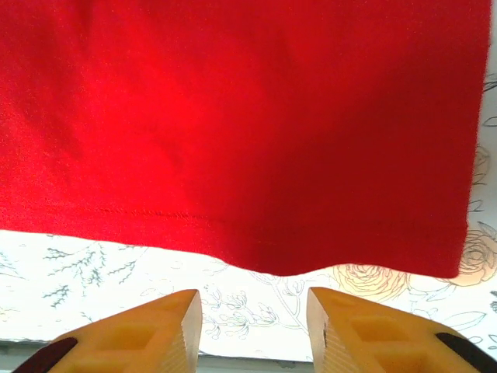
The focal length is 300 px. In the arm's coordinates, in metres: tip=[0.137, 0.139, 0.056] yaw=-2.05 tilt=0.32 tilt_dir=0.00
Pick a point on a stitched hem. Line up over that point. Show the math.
Stitched hem: at (256, 241)
Spot straight below the gripper: (267, 249)
Offset right in the image ≈ -0.005 m
Offset up in the image ≈ 0.004 m
Image right, in the arm's axes = (cos(yaw), sin(yaw)) = (cos(-2.05), sin(-2.05)) = (-0.461, -0.887)
Image up, in the arm's axes = (-sin(yaw), cos(yaw)) = (0.887, -0.461)
Move = offset right × image right + offset up × image up = -0.005 × (-0.461, -0.887) + 0.004 × (0.887, -0.461) = (0.006, 0.003) m
Target = tip + move = (0.137, 0.139) + (0.006, 0.003) = (0.143, 0.142) m
Length of the move = √(0.006² + 0.003²) = 0.007 m
Lined up already (within 0.02 m)? 0.007 < 0.02, so yes
